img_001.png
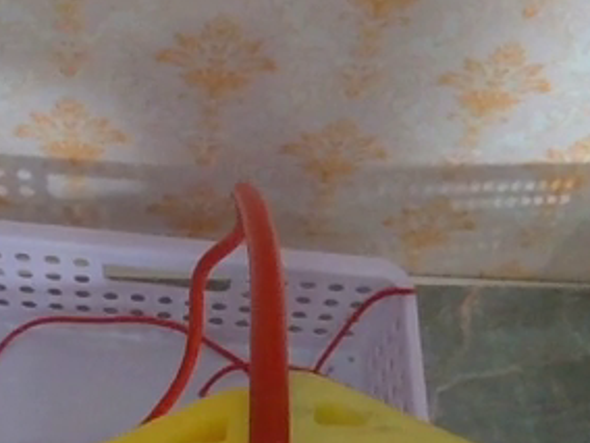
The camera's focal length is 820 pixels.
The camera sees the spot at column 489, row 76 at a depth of 0.413m.
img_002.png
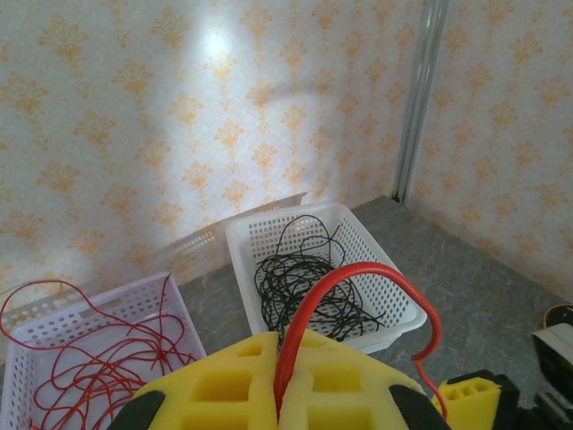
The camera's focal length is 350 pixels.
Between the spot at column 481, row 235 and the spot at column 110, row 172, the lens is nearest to the spot at column 110, row 172.
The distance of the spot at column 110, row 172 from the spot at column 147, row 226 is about 0.124m.
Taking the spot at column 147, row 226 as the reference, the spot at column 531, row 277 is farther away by 0.126m.
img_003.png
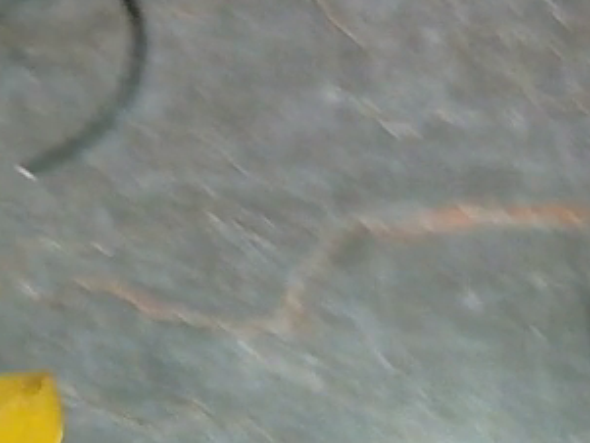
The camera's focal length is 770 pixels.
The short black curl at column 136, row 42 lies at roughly 0.288m from the camera.
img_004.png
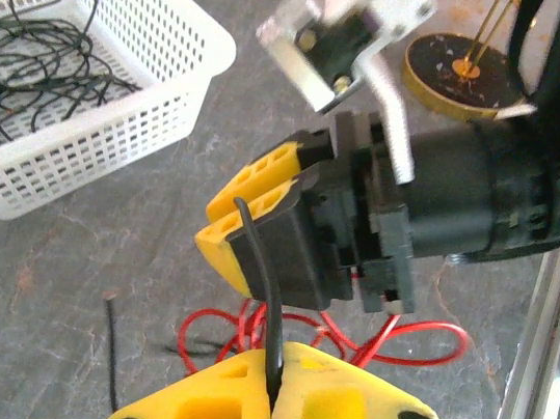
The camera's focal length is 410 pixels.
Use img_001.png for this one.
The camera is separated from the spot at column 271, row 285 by 0.087m.
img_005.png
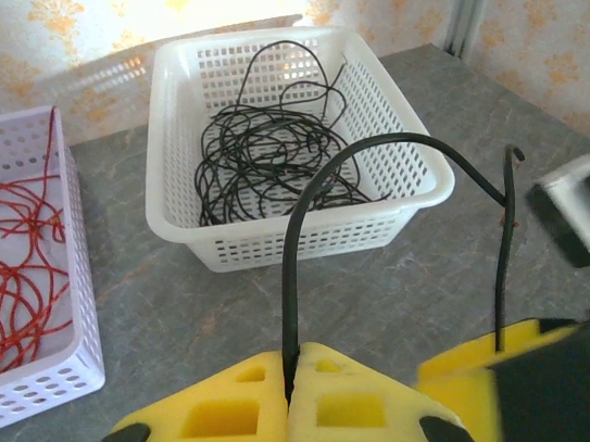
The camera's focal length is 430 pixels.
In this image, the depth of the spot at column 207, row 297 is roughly 0.410m.
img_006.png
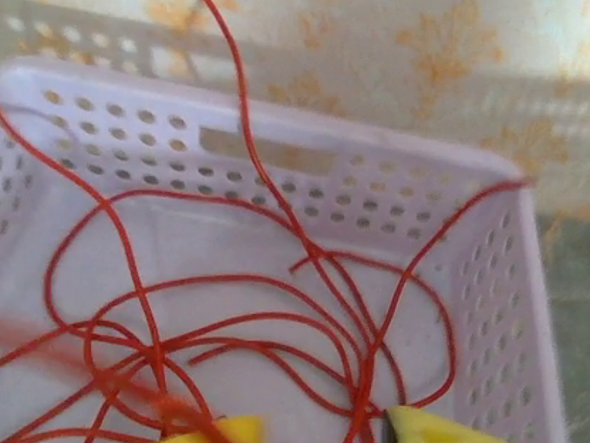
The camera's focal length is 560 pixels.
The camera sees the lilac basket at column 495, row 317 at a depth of 0.255m.
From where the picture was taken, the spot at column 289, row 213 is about 0.292m away.
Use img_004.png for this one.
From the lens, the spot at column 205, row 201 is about 0.376m away.
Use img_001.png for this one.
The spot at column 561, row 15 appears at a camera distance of 0.382m.
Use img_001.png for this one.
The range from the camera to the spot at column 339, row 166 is 0.468m.
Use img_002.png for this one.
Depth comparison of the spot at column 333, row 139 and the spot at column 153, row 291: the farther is the spot at column 333, row 139.
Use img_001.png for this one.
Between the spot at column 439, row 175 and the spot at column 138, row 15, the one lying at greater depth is the spot at column 439, row 175.
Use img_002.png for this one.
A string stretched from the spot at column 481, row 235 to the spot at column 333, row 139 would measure 0.431m.
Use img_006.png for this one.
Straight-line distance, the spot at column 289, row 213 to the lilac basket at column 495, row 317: 0.114m.
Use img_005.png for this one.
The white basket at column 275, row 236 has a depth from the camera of 0.366m.
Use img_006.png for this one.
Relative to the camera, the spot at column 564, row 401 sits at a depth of 0.290m.
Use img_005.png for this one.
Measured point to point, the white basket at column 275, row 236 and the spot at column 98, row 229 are 0.225m apart.
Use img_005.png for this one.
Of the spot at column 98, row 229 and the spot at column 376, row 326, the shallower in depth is the spot at column 376, row 326.
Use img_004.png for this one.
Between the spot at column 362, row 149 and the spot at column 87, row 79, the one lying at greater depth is the spot at column 87, row 79.
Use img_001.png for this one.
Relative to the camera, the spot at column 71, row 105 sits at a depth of 0.415m.
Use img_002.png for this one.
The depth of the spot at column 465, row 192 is 0.848m.
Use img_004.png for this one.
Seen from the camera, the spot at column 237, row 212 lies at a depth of 0.192m.
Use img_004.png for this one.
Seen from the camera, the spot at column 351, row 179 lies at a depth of 0.158m.
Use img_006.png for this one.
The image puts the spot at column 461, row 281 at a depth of 0.294m.
